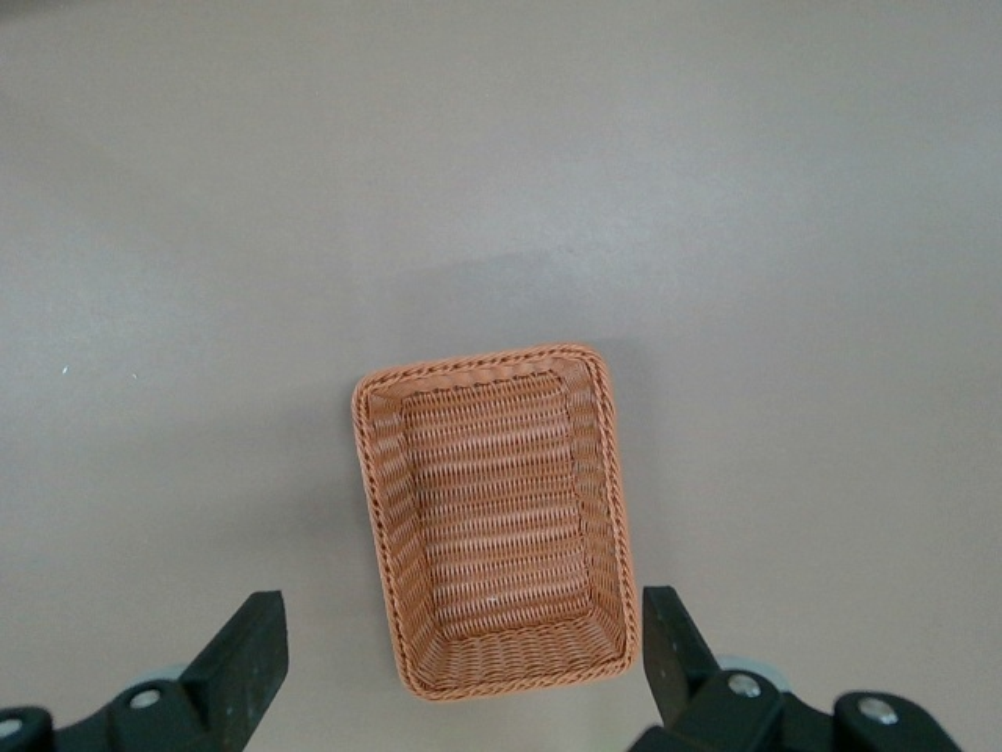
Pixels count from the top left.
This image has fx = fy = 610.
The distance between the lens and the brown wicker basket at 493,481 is 24.6 inches.
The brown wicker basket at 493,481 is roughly 9.2 inches across.
